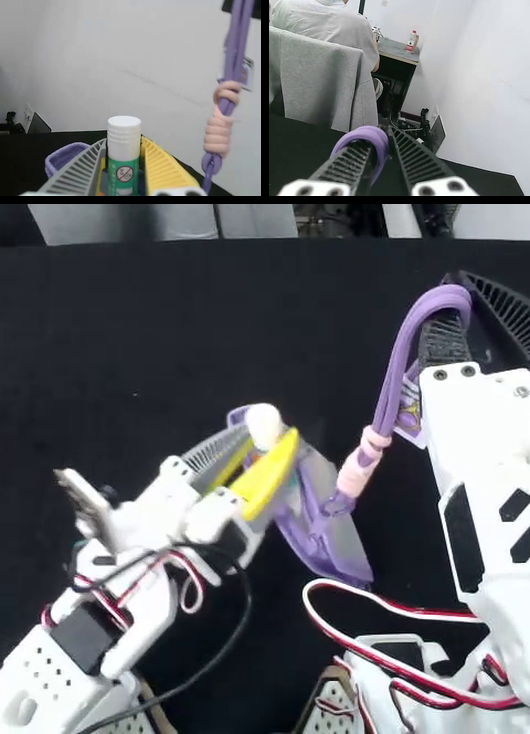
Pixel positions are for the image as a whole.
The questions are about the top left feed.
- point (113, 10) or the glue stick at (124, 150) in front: The glue stick at (124, 150).
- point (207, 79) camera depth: 0.64 m.
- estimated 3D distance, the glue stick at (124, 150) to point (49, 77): 1.39 m.
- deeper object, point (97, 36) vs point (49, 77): Point (49, 77).
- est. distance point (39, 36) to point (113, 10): 0.91 m.
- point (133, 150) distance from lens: 0.12 m.
